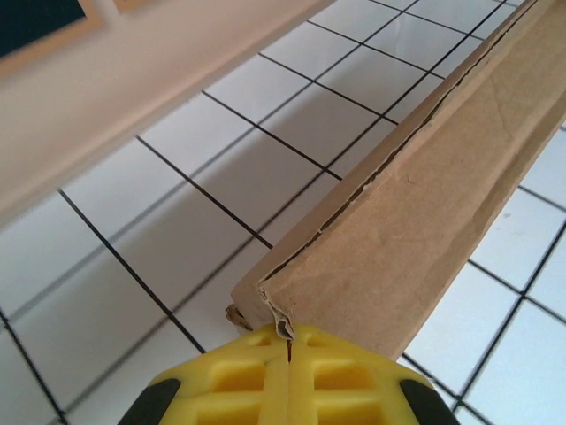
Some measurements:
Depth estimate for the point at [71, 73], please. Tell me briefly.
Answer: 0.351 m.
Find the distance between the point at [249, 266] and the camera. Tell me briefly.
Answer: 0.303 m from the camera.
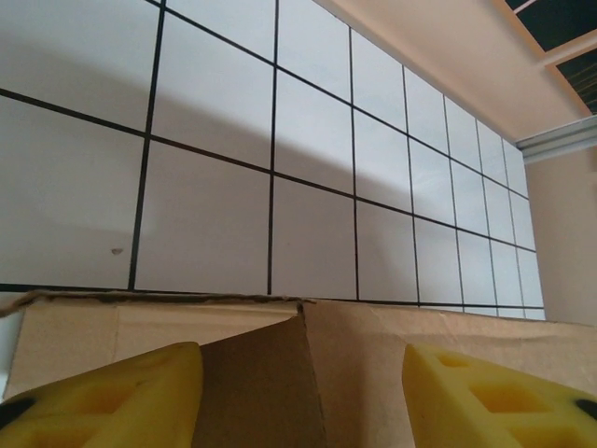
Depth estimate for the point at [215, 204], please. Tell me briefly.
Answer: 0.261 m.
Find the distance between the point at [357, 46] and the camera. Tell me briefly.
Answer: 0.408 m from the camera.
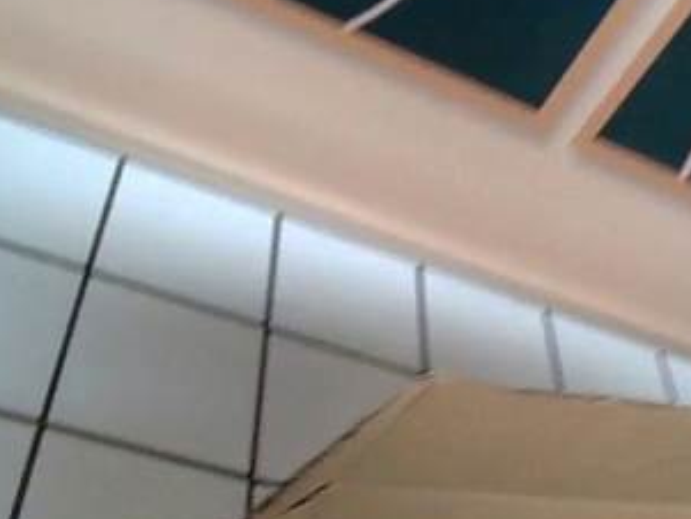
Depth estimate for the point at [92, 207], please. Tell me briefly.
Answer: 0.513 m.
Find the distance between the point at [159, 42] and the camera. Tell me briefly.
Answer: 0.545 m from the camera.
